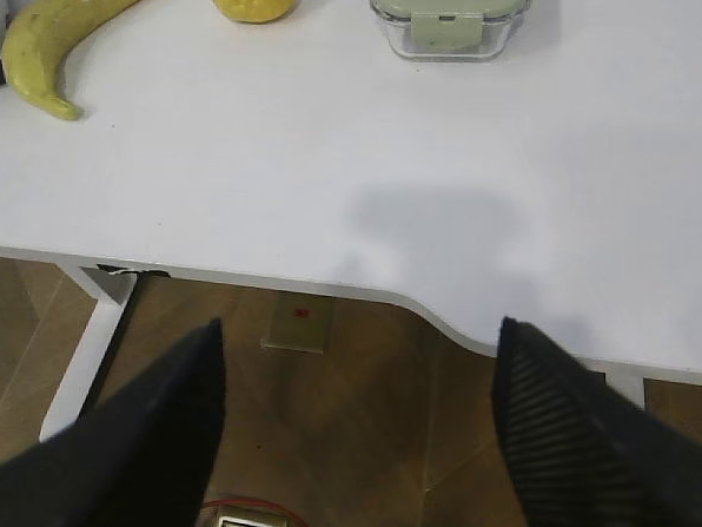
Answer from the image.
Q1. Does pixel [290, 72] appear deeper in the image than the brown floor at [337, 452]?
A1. no

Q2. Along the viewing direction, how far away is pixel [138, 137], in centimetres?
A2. roughly 41.3 centimetres

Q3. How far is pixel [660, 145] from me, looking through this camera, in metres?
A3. roughly 0.357 metres

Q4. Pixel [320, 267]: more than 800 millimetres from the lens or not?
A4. no

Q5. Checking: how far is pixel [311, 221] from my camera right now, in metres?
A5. roughly 0.361 metres

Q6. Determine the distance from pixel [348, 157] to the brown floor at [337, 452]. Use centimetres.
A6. roughly 83.0 centimetres

